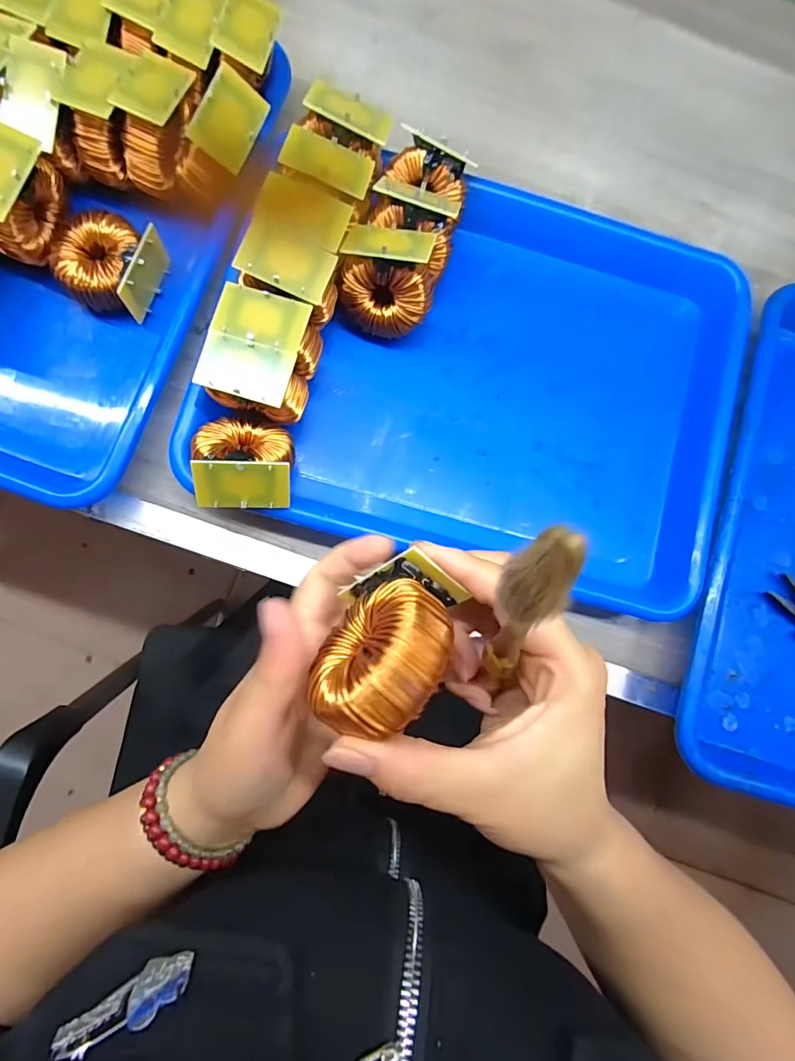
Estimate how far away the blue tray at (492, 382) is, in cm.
30.9
